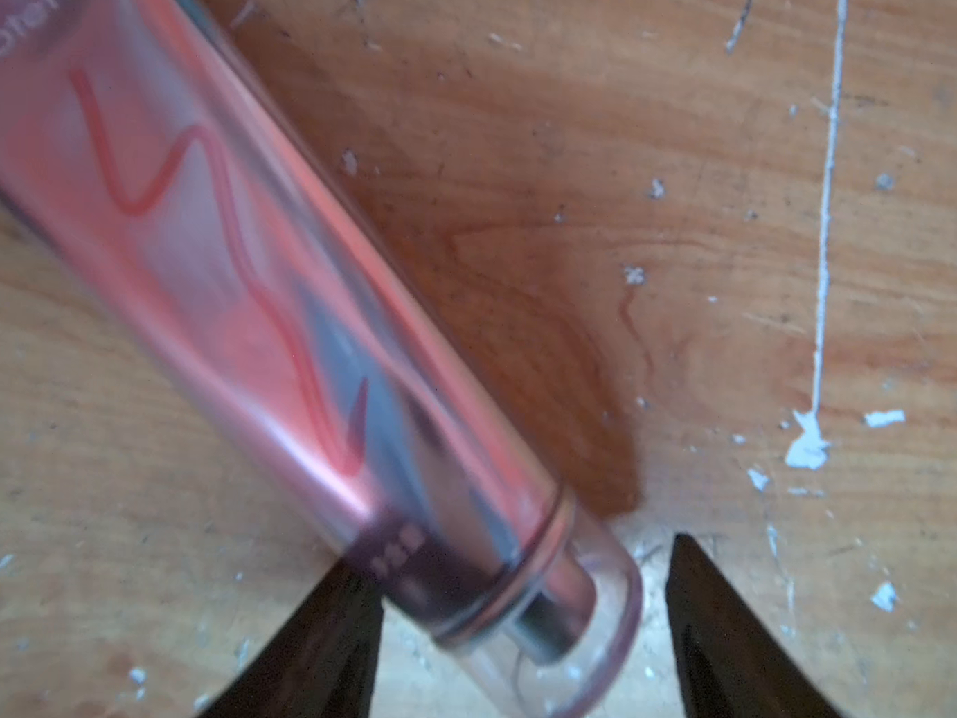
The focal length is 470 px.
Operator: left or right for the silvery-pink toothpaste tube
Robot: left
Operator: Tell me the distance from the viewpoint to the silvery-pink toothpaste tube.
Robot: ~7.8 cm
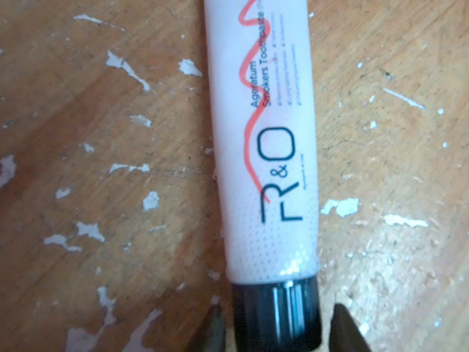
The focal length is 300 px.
Operator: Tell me the distance from the viewpoint to the black cap.
Robot: ~8.9 cm
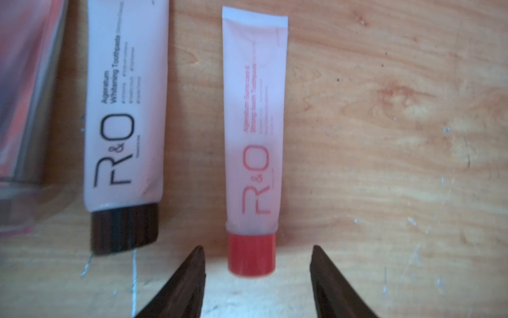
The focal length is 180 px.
Operator: Tell me the distance from the viewpoint to the red cap.
Robot: ~9.1 cm
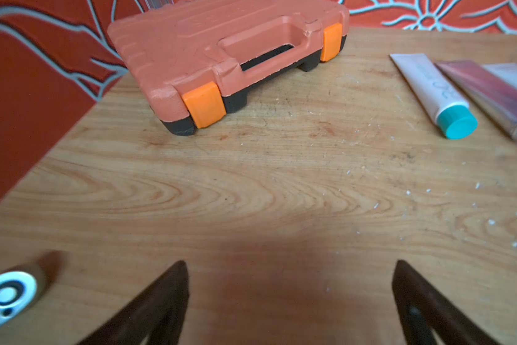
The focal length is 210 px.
Operator: Tell me the distance from the viewpoint to the tube near (x=445, y=103).
Robot: ~21.7 cm
